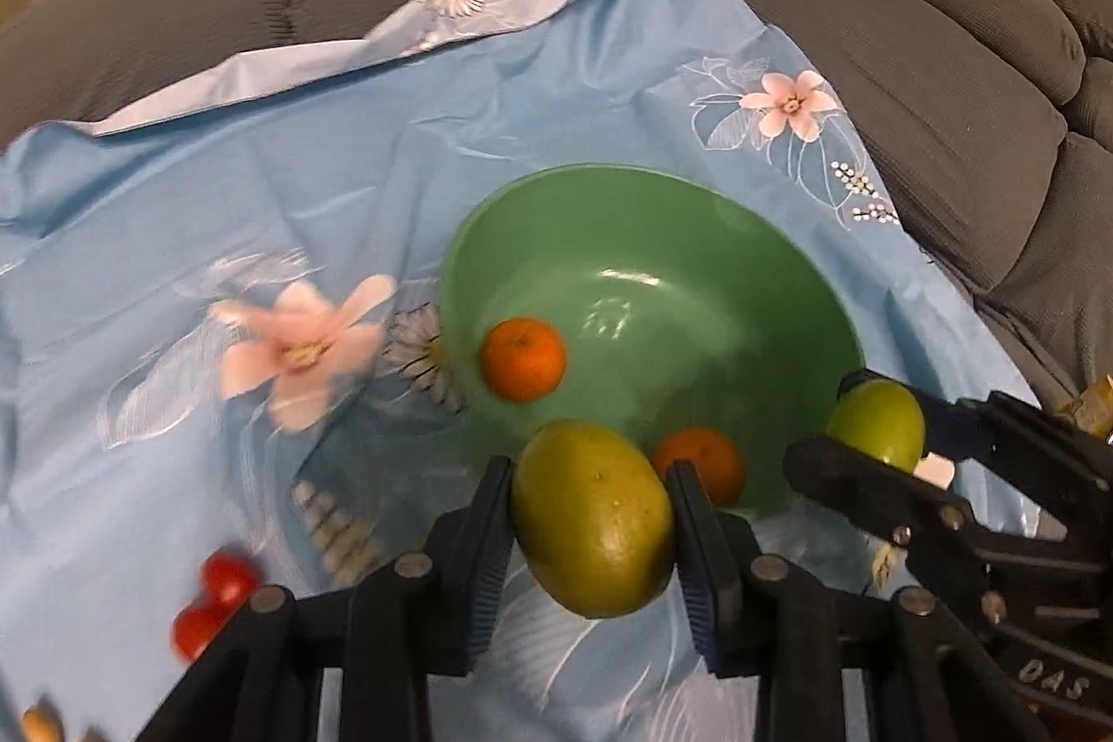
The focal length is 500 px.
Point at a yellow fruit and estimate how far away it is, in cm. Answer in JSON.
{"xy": [589, 504], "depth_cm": 9.1}
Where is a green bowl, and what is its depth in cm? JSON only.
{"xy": [684, 309], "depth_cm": 31.2}
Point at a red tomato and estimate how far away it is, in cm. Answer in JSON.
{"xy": [232, 577], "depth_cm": 14.7}
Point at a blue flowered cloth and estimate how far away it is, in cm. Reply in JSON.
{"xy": [178, 283], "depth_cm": 23.3}
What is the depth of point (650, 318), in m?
0.30
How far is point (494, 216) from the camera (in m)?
0.23
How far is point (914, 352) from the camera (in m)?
0.35
